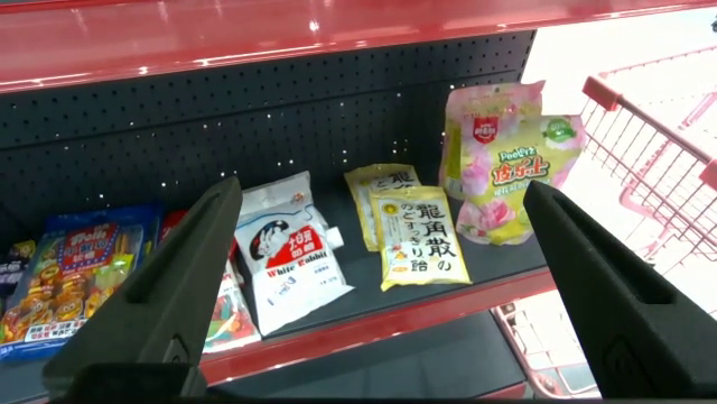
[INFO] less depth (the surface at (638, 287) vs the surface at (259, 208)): the surface at (638, 287)
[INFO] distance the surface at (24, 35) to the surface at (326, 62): 40.7 centimeters
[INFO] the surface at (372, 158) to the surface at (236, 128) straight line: 24.9 centimeters
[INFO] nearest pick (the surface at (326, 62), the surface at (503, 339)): the surface at (326, 62)
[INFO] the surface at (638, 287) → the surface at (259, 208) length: 53.4 centimeters
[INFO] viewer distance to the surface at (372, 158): 69.2 centimeters
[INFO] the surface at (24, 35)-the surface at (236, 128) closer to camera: the surface at (24, 35)
